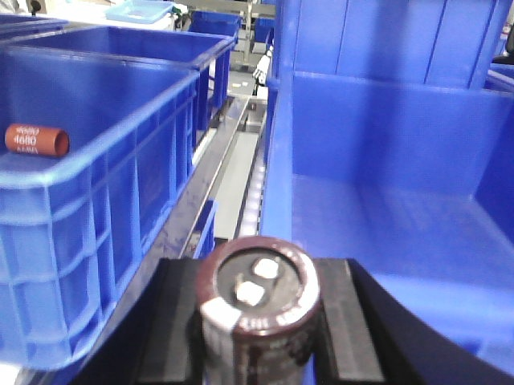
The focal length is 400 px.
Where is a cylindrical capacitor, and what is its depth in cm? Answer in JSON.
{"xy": [259, 308], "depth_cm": 8.3}
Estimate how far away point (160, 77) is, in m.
0.604
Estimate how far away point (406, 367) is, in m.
0.069
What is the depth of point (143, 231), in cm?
44.0
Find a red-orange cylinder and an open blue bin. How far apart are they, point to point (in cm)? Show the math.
Red-orange cylinder: at (36, 140), depth ≈ 60.9 cm
Open blue bin: at (385, 136), depth ≈ 59.5 cm
Offset in the image plane ≈ 52.5 cm
Depth offset = 60.9 - 59.5 = 1.4 cm
Total distance = sqrt(offset in the image plane^2 + depth offset^2) = sqrt(52.5^2 + 1.4^2) = 52.5 cm
